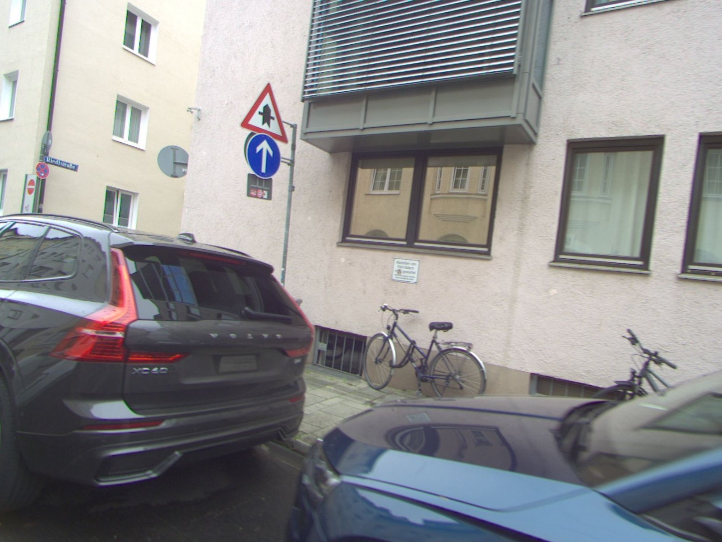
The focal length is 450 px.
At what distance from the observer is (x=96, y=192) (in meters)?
14.3

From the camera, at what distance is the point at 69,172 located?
13.6 meters

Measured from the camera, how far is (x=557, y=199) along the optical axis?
4.83 m

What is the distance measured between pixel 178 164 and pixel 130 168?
7374 millimetres

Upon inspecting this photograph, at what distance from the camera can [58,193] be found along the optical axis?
13.4 meters

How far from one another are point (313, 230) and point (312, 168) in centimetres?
91

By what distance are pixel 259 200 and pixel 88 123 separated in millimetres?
10065

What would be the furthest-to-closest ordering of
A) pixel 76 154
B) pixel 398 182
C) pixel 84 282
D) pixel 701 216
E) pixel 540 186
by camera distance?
1. pixel 76 154
2. pixel 398 182
3. pixel 540 186
4. pixel 701 216
5. pixel 84 282

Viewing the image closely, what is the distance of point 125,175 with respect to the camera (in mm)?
15016

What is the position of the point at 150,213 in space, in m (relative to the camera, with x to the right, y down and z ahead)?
(-7.22, -1.89, 15.90)

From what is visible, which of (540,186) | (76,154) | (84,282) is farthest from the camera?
(76,154)

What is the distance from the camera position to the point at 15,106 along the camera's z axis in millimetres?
14034

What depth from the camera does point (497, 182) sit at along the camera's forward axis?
5381 millimetres

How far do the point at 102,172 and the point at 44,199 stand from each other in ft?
6.18

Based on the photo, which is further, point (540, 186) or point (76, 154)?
point (76, 154)

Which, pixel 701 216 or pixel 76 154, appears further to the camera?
pixel 76 154

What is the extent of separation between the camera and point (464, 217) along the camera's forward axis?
17.9 metres

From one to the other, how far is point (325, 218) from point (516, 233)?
9.38 feet

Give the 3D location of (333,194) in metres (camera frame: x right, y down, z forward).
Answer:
(-0.39, -1.07, 6.61)

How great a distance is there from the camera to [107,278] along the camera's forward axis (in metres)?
2.36

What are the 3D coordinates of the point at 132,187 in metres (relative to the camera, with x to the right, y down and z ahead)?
(-7.49, -2.64, 15.22)

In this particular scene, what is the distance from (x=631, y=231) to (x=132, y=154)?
15081 millimetres

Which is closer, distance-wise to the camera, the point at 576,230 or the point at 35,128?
the point at 576,230
